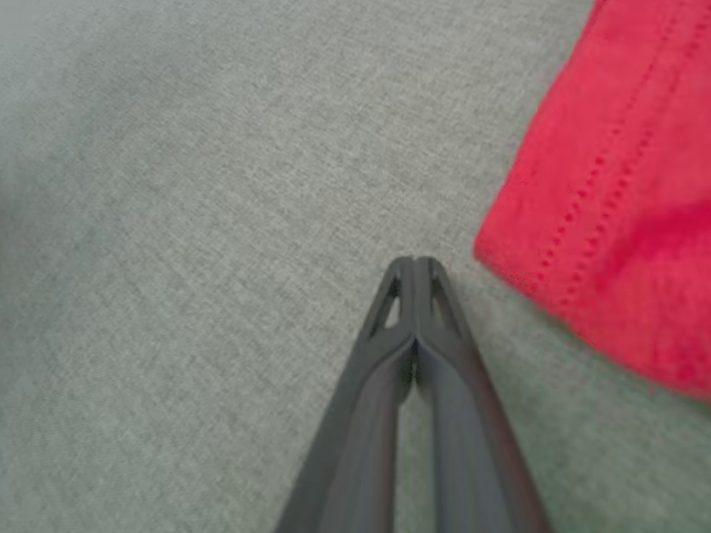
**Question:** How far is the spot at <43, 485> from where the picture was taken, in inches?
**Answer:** That's 5in.

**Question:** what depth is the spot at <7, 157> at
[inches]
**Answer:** It's 8in away.

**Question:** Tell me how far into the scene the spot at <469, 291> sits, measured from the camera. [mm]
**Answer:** I'd say 105mm.

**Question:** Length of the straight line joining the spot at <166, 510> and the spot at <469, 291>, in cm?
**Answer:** Estimated: 9cm.

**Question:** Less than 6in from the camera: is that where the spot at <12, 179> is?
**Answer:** nope

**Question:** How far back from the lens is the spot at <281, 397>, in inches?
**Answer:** The spot at <281, 397> sits about 5in away.

